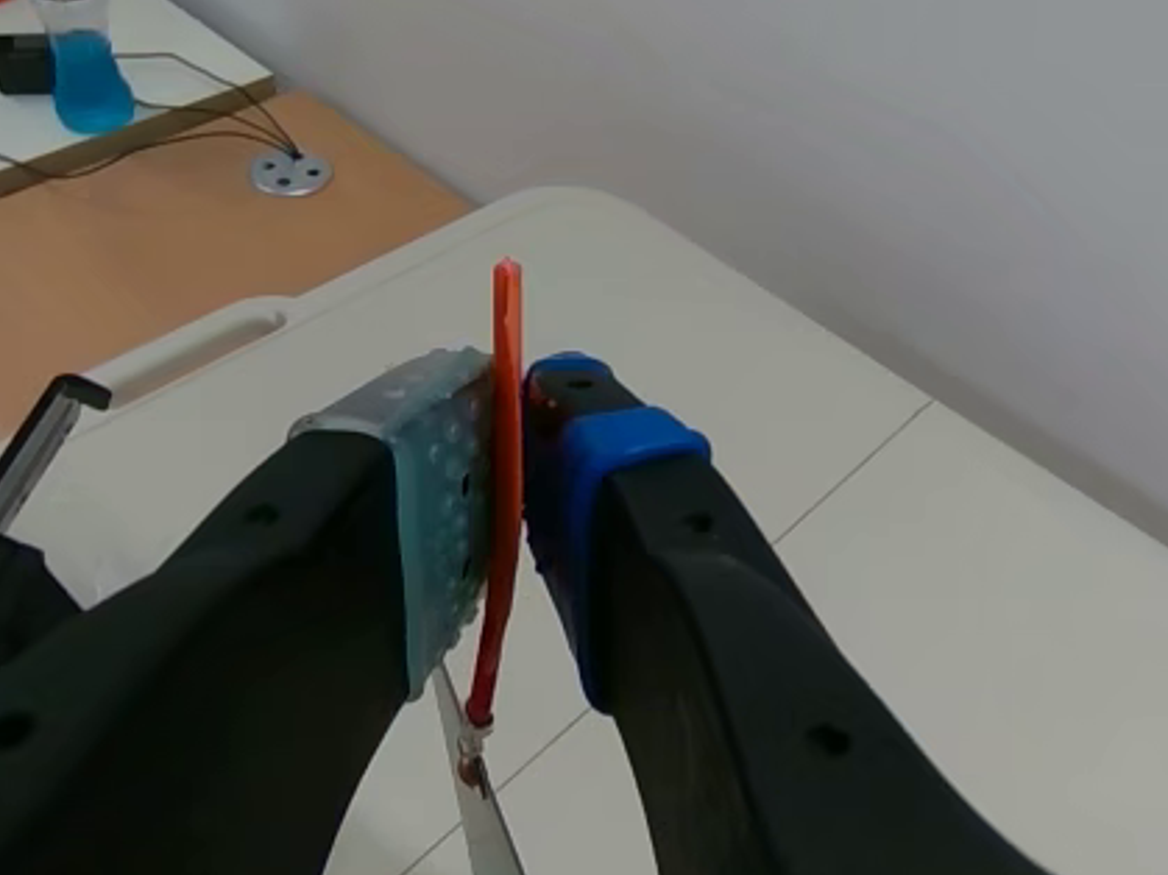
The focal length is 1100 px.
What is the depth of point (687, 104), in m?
0.778
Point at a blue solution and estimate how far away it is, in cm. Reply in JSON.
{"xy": [90, 84], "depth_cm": 98.8}
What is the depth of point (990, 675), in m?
0.466
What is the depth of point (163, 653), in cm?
7.0
